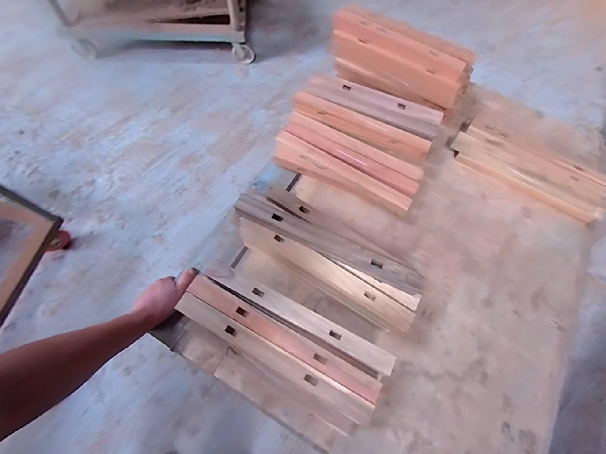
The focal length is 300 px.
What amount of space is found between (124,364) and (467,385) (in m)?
1.144

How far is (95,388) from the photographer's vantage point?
3.607 feet

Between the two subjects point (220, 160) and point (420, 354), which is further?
point (220, 160)

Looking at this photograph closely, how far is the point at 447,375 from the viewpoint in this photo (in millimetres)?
565

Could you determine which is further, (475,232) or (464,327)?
(475,232)

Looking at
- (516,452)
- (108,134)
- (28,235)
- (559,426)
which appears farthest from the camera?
(108,134)

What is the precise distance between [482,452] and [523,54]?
2457 mm

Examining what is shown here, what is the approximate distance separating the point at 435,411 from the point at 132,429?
107.3cm

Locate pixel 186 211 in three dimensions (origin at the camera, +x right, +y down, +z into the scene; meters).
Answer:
(-0.552, -0.074, 1.431)

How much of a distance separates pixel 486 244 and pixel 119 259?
1362mm

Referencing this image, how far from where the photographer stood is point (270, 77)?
5.820 feet

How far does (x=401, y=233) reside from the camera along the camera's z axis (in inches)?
26.42

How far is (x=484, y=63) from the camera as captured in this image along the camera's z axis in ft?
6.191

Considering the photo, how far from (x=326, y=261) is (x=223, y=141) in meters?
1.294

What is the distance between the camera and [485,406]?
1.778 ft

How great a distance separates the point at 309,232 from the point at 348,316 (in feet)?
0.684

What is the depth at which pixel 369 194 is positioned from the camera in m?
0.677

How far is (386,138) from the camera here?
68.1 centimetres

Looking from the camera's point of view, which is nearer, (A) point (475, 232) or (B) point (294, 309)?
(B) point (294, 309)

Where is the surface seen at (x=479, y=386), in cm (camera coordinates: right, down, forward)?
(32.4, 29.3, 55.6)

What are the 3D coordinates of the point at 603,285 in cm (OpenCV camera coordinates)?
(136.3, 26.5, 137.3)

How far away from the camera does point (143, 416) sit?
109.1 centimetres

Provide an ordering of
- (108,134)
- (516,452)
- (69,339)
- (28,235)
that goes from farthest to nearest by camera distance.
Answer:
(108,134) > (28,235) > (516,452) > (69,339)
